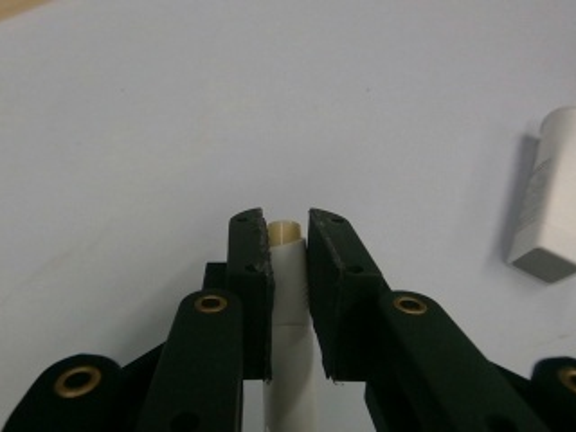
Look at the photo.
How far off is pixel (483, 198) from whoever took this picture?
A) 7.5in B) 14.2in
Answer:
A
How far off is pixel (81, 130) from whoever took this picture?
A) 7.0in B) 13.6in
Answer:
A
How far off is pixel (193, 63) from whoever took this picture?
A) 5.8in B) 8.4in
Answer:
B
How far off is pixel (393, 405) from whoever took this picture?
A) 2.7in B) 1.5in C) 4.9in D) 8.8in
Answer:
A
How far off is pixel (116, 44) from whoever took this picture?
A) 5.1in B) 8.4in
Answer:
B
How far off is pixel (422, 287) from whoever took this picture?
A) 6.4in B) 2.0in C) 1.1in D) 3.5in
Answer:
A
